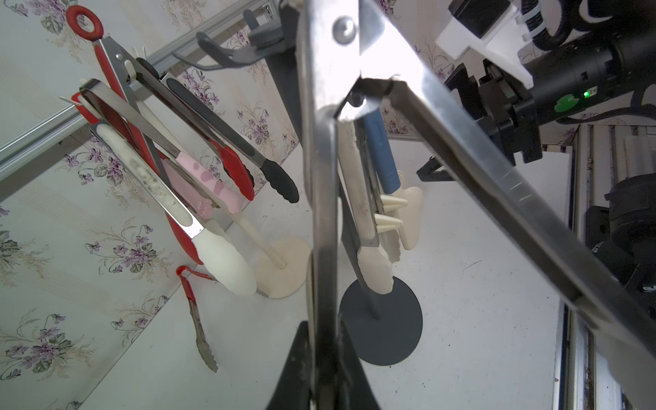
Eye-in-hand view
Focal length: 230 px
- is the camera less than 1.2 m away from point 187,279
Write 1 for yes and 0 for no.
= 1
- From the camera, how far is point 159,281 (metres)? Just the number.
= 0.581
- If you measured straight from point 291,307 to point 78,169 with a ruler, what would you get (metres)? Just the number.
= 0.481
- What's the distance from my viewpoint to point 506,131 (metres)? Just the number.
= 0.187
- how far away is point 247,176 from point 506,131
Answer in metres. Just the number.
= 0.303
